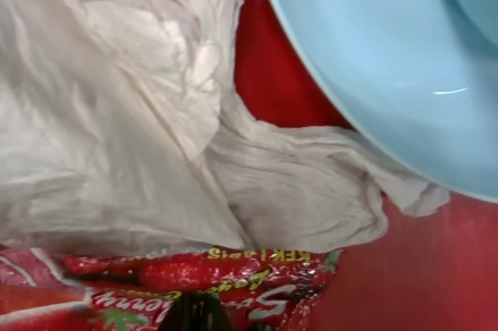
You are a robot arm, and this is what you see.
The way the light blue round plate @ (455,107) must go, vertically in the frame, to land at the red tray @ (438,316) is down.
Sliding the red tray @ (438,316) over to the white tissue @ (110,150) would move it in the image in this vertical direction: up.
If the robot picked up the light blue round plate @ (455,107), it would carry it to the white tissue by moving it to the left in the frame.
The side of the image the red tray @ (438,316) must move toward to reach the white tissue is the left.
